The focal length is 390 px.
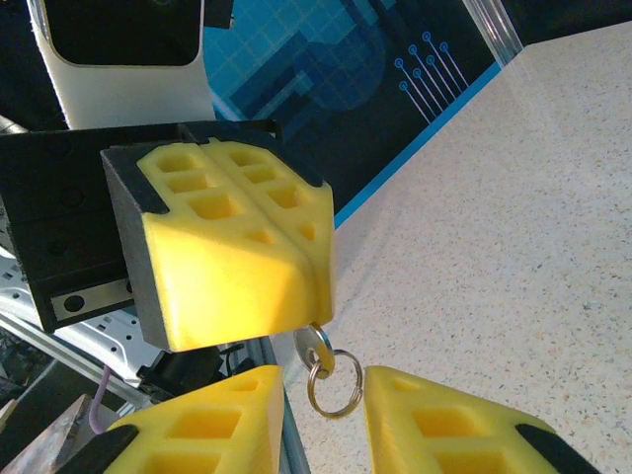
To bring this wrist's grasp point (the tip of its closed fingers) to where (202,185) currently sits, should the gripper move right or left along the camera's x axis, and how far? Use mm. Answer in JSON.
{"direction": "left", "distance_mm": 31}

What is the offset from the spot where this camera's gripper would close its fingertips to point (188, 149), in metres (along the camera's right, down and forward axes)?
(-0.038, -0.061, 0.018)

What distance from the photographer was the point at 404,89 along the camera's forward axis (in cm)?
77.1

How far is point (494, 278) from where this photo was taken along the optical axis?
15.36 inches

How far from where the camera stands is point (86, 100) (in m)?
0.119

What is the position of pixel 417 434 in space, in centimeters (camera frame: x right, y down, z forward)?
(1.6, 3.1, 6.2)

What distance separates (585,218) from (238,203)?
38.7cm

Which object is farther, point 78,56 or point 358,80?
point 358,80

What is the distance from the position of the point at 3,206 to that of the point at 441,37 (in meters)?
0.829

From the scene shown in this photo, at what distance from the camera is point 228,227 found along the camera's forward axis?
0.277ft

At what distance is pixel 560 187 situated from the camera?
0.416 m

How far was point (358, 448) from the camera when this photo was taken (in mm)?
359

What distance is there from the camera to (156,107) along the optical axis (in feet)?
0.429

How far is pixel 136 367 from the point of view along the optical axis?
16.14 inches

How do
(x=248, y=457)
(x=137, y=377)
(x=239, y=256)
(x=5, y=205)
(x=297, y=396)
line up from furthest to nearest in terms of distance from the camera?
1. (x=297, y=396)
2. (x=137, y=377)
3. (x=5, y=205)
4. (x=239, y=256)
5. (x=248, y=457)

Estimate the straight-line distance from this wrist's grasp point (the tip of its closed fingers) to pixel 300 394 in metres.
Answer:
0.406

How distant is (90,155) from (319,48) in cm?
68.0

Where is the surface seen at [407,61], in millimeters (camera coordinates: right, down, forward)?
(176, -352, 755)

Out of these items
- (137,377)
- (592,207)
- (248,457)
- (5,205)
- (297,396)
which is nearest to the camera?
(248,457)

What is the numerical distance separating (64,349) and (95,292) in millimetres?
639

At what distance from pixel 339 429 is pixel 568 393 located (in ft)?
0.698

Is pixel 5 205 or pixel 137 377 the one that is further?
pixel 137 377

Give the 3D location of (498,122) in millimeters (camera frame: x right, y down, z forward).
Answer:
(283, -185, 601)

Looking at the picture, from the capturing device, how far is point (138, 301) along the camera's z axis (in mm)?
109

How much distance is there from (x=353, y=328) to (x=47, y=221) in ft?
1.350

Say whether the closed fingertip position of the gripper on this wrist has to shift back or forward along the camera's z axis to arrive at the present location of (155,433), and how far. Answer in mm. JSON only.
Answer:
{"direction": "back", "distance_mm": 30}

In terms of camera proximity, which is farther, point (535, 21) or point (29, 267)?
point (535, 21)
